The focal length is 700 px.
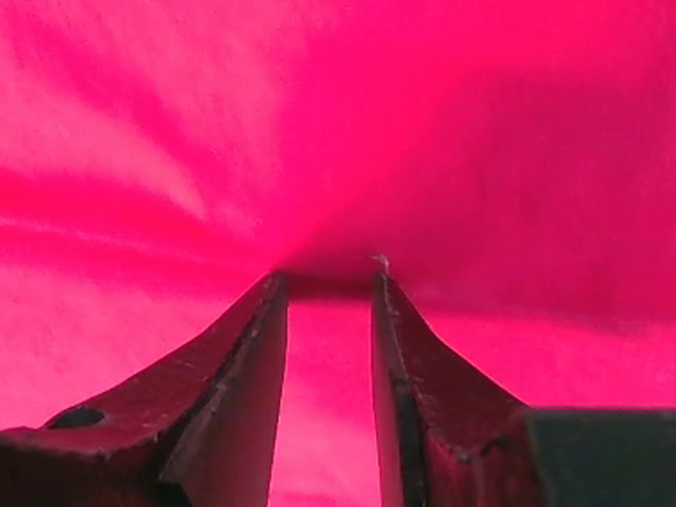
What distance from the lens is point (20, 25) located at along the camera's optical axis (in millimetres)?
124

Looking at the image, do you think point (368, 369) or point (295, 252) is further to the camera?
point (368, 369)

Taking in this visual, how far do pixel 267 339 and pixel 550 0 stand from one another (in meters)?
0.076

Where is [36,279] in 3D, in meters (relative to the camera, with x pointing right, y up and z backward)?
(-0.070, -0.006, -0.162)

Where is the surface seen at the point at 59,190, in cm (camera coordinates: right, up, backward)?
(-5.8, 1.3, -14.5)

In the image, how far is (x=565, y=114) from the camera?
12.7 centimetres

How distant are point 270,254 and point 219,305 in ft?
0.068

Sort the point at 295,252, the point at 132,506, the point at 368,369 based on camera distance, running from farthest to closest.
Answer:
the point at 368,369, the point at 295,252, the point at 132,506

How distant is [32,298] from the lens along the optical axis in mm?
166

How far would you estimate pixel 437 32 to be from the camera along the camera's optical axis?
0.119 metres

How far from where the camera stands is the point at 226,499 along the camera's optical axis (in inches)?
3.57

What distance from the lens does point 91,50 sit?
0.126m

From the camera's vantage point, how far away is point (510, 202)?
0.459 feet

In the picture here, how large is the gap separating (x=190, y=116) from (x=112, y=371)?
7.9 cm

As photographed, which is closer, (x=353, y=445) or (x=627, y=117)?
(x=627, y=117)

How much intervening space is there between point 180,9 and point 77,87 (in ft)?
0.086

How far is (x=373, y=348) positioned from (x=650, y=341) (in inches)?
2.52

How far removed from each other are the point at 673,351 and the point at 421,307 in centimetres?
6.0

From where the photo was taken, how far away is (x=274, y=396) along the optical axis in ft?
0.463

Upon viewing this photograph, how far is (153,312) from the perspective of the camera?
0.545ft

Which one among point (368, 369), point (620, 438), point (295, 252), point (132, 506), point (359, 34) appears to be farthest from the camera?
point (368, 369)

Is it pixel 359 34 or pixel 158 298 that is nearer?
pixel 359 34

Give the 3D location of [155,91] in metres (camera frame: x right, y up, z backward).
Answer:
(-0.035, 0.031, -0.130)
